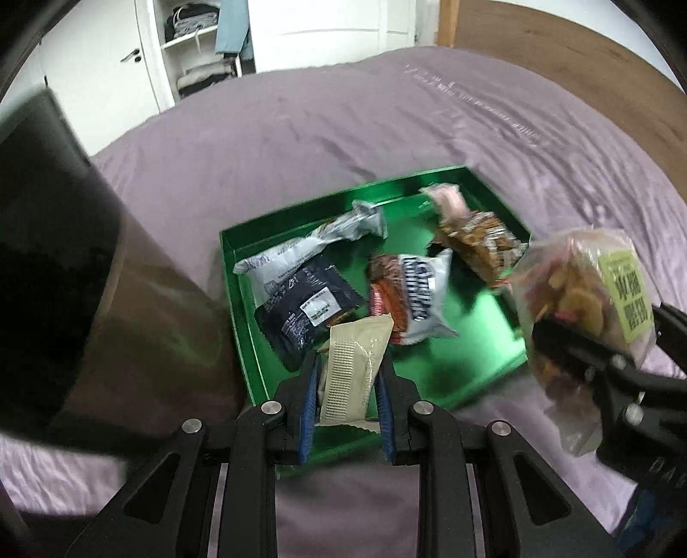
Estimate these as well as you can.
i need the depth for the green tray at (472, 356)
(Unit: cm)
18.7cm
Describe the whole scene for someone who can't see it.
A black gripper with blue-edged fingers reaches over a shiny tray holding several wrapped packets, which rests on a rumpled purple-grey cover. Another black gripper at the right has a clear bag with a yellow-green label. White doors and shelves with folded fabric are in the background.
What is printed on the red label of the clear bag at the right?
The label is yellow-green, not red.
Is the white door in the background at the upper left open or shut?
The white door looks shut.
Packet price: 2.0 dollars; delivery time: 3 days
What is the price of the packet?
The packet costs 2.0 dollars.
